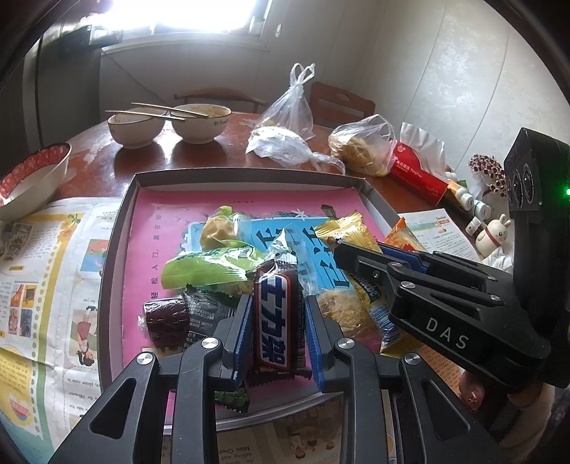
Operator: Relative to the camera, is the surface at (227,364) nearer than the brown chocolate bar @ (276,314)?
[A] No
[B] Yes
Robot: B
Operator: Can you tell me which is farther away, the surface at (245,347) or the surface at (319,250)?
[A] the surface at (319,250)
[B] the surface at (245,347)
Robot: A
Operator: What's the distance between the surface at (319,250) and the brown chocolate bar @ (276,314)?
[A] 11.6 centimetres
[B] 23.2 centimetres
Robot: A
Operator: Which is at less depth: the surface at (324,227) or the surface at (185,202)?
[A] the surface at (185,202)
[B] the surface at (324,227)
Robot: B
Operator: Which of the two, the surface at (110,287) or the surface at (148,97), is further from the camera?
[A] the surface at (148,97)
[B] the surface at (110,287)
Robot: A
